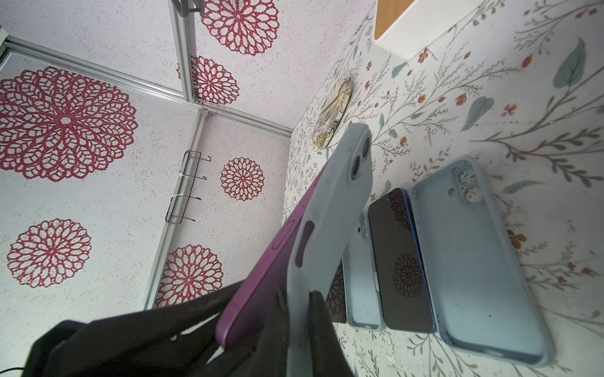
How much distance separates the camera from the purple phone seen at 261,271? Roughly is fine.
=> The purple phone seen at 261,271 sits about 10 cm away.
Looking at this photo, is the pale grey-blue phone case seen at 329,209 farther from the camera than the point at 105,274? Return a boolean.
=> false
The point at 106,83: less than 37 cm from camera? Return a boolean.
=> false
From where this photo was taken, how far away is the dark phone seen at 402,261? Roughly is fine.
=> 25 cm.
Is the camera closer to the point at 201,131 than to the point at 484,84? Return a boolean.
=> false
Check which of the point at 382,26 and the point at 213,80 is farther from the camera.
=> Farther: the point at 213,80
